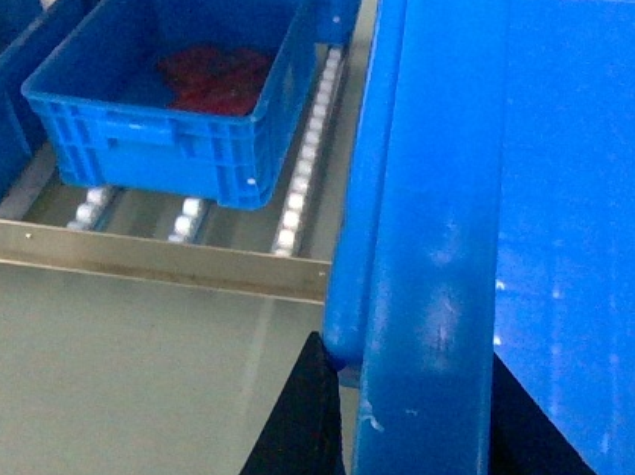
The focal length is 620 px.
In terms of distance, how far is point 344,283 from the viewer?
0.081 meters

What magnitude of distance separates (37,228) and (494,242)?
3.079ft

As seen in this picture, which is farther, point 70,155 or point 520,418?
point 70,155

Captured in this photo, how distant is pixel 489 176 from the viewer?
0.078 meters

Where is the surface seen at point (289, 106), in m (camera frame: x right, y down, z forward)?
(-0.042, -0.197, 0.922)

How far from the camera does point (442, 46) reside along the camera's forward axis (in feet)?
0.281

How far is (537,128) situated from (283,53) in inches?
25.33

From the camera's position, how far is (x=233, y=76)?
3.312 feet

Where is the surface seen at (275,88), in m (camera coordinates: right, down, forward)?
(-0.055, -0.200, 0.819)

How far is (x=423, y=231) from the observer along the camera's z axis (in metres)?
0.077

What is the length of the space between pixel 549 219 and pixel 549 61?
0.075 m

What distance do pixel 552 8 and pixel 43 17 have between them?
811mm

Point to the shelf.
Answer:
(116,255)

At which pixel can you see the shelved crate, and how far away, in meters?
[167,88], 1.006 meters

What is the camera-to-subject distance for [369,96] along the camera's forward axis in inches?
3.41

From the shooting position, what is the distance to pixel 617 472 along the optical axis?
18.2cm

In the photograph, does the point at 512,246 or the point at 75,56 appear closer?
the point at 512,246

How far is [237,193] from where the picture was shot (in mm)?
843

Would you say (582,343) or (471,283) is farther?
(582,343)
